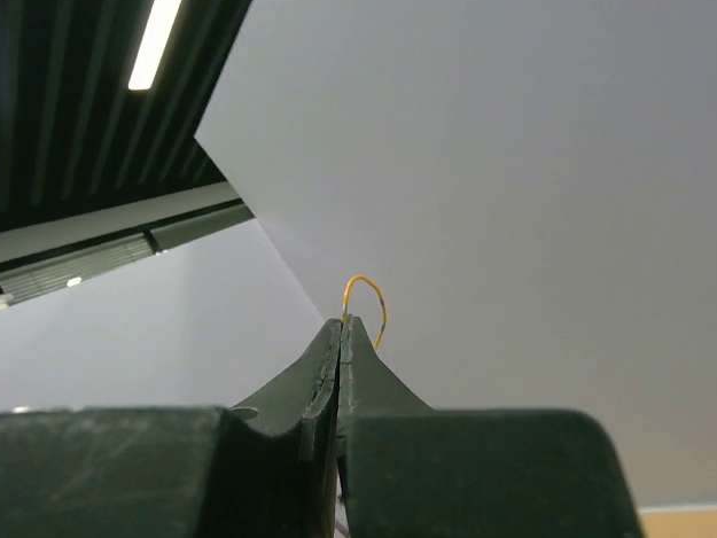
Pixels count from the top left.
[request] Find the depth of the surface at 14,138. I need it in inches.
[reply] It's about 107.7 inches away.
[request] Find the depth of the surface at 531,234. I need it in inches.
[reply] It's about 27.9 inches away.
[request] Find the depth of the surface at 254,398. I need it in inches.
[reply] It's about 3.3 inches away.
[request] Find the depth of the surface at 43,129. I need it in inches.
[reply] It's about 110.4 inches away.
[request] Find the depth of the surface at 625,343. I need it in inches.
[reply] It's about 27.3 inches away.
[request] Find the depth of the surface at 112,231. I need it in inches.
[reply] It's about 150.4 inches away.
